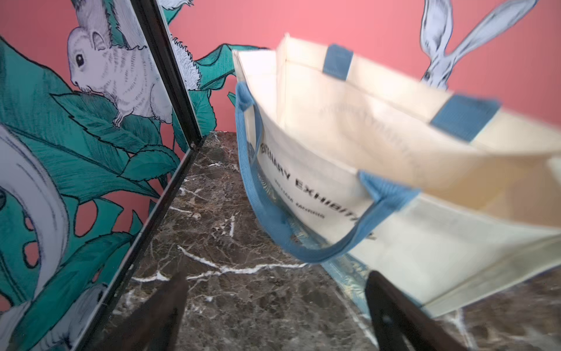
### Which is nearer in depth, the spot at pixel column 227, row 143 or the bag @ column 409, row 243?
The bag @ column 409, row 243.

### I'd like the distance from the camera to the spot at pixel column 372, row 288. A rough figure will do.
~3 inches.

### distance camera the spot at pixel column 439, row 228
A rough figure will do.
~6 inches.

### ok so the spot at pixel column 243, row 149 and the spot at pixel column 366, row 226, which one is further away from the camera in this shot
The spot at pixel column 243, row 149.

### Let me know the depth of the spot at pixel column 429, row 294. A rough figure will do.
~8 inches.

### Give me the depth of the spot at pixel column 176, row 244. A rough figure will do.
~13 inches.

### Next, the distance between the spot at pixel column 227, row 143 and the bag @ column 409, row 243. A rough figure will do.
~17 inches.

